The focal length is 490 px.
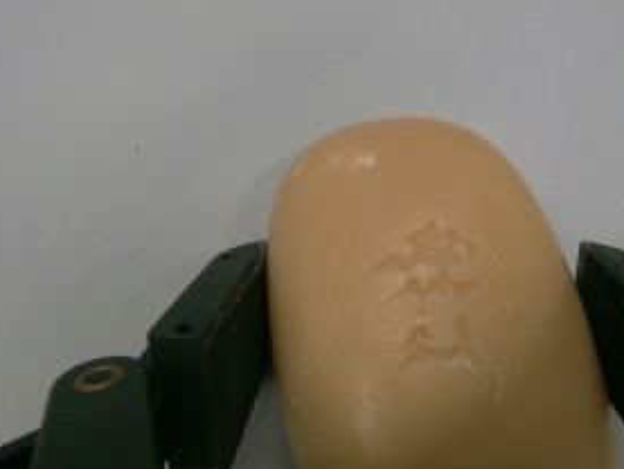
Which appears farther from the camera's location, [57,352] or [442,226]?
[57,352]

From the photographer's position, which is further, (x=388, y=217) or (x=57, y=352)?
(x=57, y=352)

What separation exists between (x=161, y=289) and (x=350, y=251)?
5.2cm

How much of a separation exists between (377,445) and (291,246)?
0.115 ft

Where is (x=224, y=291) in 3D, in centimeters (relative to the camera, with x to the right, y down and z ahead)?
(-1.3, 0.9, 7.6)

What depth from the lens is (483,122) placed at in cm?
12.2

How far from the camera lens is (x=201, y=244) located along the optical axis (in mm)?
115

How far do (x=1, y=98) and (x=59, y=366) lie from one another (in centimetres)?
7.5

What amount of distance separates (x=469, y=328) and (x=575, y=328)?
0.064 feet

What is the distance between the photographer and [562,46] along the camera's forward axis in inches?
5.16

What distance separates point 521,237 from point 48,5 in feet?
0.481

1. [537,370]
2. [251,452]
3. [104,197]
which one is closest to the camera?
[537,370]

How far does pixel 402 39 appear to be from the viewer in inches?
5.35

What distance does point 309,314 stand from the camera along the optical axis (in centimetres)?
7.6

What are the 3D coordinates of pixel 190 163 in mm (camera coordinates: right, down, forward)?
(-29, -17, 124)

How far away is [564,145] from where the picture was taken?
0.118 metres

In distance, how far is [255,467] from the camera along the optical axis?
9.4cm

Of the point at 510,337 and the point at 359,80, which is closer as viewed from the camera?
the point at 510,337

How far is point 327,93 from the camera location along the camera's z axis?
5.12 inches

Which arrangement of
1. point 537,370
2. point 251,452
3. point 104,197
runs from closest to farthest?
1. point 537,370
2. point 251,452
3. point 104,197

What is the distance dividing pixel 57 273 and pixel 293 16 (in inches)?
3.61

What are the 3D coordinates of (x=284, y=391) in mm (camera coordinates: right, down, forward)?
(-4, 24, 76)

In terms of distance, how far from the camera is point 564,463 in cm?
6.4
